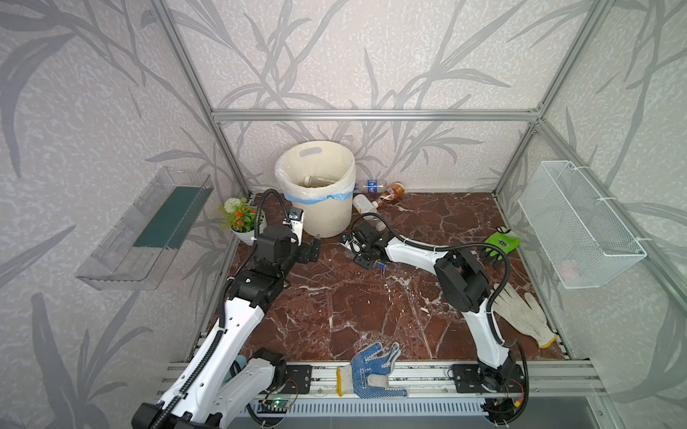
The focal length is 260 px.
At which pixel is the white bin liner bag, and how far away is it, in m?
(306, 172), 1.071 m
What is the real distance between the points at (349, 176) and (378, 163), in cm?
32.9
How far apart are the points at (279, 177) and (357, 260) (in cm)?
37.9
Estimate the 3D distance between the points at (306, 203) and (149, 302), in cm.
50.7
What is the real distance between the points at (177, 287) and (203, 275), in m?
0.12
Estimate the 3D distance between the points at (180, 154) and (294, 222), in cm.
50.9
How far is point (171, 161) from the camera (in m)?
0.80
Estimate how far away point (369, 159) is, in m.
1.16
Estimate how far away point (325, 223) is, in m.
0.99
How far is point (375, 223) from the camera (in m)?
1.07
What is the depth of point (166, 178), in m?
0.78
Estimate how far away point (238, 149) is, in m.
1.10
